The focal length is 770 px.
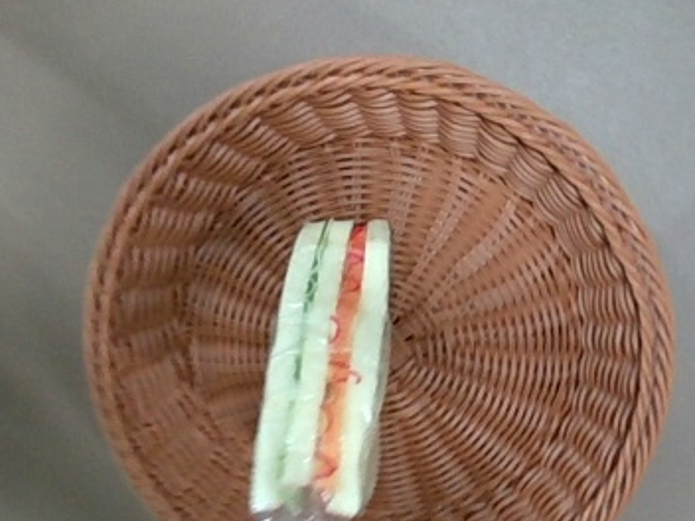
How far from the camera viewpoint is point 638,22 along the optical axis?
1.254 ft

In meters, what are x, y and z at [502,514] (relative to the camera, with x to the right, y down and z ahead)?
(0.086, 0.141, 0.411)

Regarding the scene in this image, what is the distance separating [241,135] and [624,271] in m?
0.191

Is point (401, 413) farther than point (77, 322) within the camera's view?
No

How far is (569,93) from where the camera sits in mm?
392

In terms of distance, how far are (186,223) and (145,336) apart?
65 millimetres

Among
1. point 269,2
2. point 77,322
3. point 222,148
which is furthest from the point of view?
point 77,322

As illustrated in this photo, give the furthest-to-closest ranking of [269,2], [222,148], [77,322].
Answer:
[77,322]
[269,2]
[222,148]

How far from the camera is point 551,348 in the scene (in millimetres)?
404

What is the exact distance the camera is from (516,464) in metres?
0.417

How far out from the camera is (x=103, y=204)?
1.440 ft

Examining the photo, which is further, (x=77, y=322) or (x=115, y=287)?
(x=77, y=322)

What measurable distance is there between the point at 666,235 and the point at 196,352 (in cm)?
26.2

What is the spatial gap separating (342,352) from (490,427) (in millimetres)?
117

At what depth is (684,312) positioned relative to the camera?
0.403 m

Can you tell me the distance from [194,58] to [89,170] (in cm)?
8.6

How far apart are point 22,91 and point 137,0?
3.23 inches

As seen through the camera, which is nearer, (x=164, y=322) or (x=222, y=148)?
(x=222, y=148)

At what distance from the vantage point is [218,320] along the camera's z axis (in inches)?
16.77

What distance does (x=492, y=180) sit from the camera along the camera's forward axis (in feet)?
1.297

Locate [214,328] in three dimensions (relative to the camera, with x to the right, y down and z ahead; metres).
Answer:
(-0.074, 0.039, 0.427)

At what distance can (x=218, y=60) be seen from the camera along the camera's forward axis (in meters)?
0.415

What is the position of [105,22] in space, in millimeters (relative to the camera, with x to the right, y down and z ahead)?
(-127, -124, 420)
